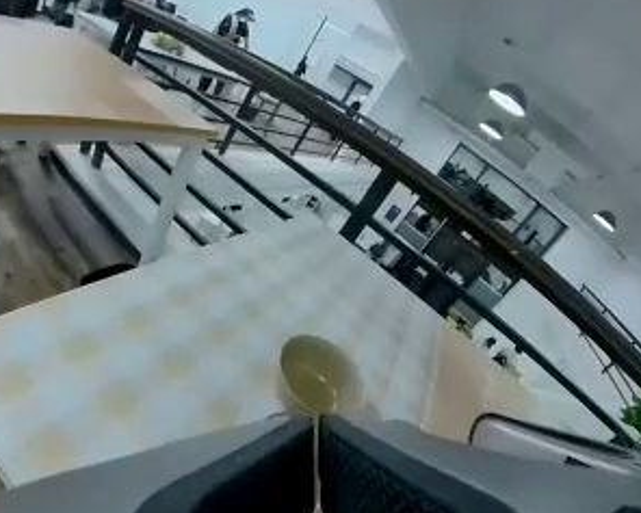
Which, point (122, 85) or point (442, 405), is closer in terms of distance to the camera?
point (442, 405)

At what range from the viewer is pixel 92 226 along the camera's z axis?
140.4 cm

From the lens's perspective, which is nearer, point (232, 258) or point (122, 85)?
point (232, 258)

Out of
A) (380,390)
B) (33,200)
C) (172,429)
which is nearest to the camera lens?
(172,429)

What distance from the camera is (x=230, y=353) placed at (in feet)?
1.219

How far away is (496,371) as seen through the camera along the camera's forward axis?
2.421 ft

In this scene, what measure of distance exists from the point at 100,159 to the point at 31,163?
431 mm

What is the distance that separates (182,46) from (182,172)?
153.2 cm

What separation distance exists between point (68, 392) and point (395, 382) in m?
0.440

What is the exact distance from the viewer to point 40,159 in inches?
59.38

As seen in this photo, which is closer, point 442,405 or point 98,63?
point 442,405

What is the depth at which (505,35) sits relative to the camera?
337.3cm

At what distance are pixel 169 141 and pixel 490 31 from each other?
447.6 centimetres

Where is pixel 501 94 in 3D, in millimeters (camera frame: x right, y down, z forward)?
(2176, -1943, 3398)

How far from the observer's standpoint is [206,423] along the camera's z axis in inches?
11.34

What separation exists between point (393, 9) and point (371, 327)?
3.819 m

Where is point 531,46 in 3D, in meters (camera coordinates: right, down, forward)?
(2.672, -2.637, 3.279)

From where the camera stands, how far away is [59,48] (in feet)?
2.994

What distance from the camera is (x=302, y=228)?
768 mm

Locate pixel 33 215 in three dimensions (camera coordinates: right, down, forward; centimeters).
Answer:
(-134.8, -19.2, 122.7)

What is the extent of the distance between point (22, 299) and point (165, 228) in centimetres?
61.9

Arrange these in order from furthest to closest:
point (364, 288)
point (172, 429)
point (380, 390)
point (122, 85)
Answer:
point (122, 85)
point (364, 288)
point (380, 390)
point (172, 429)

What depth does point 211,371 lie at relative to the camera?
13.28 inches
